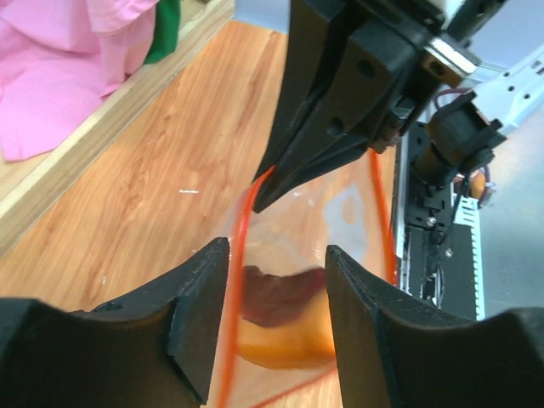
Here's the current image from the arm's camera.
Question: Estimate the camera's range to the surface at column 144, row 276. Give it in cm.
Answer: 41.2 centimeters

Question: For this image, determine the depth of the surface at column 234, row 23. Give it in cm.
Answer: 63.0 centimeters

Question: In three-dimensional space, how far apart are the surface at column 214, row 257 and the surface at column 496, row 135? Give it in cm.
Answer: 40.4 centimeters

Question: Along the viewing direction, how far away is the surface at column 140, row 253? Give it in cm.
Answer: 42.3 centimeters

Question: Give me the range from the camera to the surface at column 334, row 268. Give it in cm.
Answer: 12.0 centimeters

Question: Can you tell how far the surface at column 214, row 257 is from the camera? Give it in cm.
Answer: 11.8 centimeters

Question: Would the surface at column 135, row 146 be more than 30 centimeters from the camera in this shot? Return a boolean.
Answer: True

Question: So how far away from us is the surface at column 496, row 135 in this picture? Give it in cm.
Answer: 38.8 centimeters

